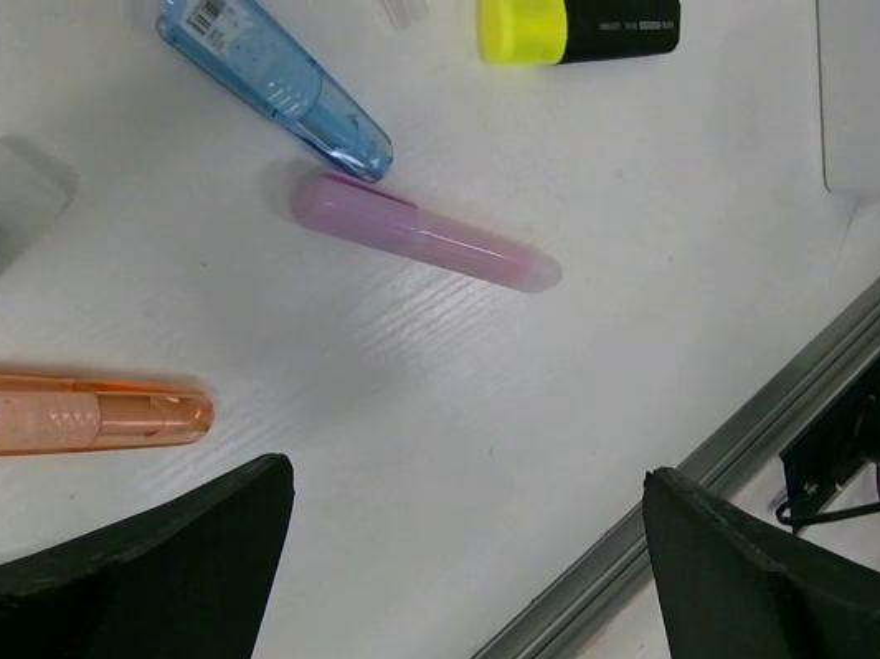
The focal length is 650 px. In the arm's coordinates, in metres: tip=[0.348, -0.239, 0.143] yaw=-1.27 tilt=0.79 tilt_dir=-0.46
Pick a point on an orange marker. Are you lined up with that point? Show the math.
Orange marker: at (15, 413)
Where the gripper would land, going straight down: (286, 352)
Error right in the picture ≈ -0.087 m
Error up in the picture ≈ -0.002 m
Picture right, in the arm's axes = (cos(yaw), sin(yaw)) = (cos(-1.27), sin(-1.27)) = (0.296, -0.955)
Picture up, in the arm's axes = (-sin(yaw), cos(yaw)) = (0.955, 0.296)
Move = error right × picture right + error up × picture up = -0.087 × (0.296, -0.955) + (-0.002) × (0.955, 0.296) = (-0.028, 0.082) m
New position = tip + move = (0.348, -0.239) + (-0.028, 0.082) = (0.320, -0.157) m
Length of the move = √((-0.028)² + 0.082²) = 0.087 m
Lined up (within 0.02 m)? 0.087 ≥ 0.02, so no
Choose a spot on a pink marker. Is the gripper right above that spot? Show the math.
Pink marker: at (337, 205)
Where the gripper would land, going straight down: (286, 352)
Error right in the picture ≈ 0.018 m
Error up in the picture ≈ 0.055 m
Picture right, in the arm's axes = (cos(yaw), sin(yaw)) = (cos(-1.27), sin(-1.27)) = (0.296, -0.955)
Picture up, in the arm's axes = (-sin(yaw), cos(yaw)) = (0.955, 0.296)
Move = error right × picture right + error up × picture up = 0.018 × (0.296, -0.955) + 0.055 × (0.955, 0.296) = (0.058, -0.001) m
New position = tip + move = (0.348, -0.239) + (0.058, -0.001) = (0.406, -0.240) m
Length of the move = √(0.058² + (-0.001)²) = 0.058 m
Lined up (within 0.02 m)? 0.058 ≥ 0.02, so no
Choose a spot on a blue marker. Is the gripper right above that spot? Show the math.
Blue marker: at (228, 37)
Where the gripper would land, going straight down: (286, 352)
Error right in the picture ≈ -0.012 m
Error up in the picture ≈ 0.105 m
Picture right, in the arm's axes = (cos(yaw), sin(yaw)) = (cos(-1.27), sin(-1.27)) = (0.296, -0.955)
Picture up, in the arm's axes = (-sin(yaw), cos(yaw)) = (0.955, 0.296)
Move = error right × picture right + error up × picture up = -0.012 × (0.296, -0.955) + 0.105 × (0.955, 0.296) = (0.097, 0.043) m
New position = tip + move = (0.348, -0.239) + (0.097, 0.043) = (0.445, -0.196) m
Length of the move = √(0.097² + 0.043²) = 0.106 m
Lined up (within 0.02 m)? 0.106 ≥ 0.02, so no
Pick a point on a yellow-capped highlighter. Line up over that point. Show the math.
Yellow-capped highlighter: at (520, 32)
Where the gripper would land, going straight down: (286, 352)
Error right in the picture ≈ 0.095 m
Error up in the picture ≈ 0.117 m
Picture right, in the arm's axes = (cos(yaw), sin(yaw)) = (cos(-1.27), sin(-1.27)) = (0.296, -0.955)
Picture up, in the arm's axes = (-sin(yaw), cos(yaw)) = (0.955, 0.296)
Move = error right × picture right + error up × picture up = 0.095 × (0.296, -0.955) + 0.117 × (0.955, 0.296) = (0.140, -0.056) m
New position = tip + move = (0.348, -0.239) + (0.140, -0.056) = (0.488, -0.295) m
Length of the move = √(0.140² + (-0.056)²) = 0.151 m
Already lined up (within 0.02 m)? 0.151 ≥ 0.02, so no
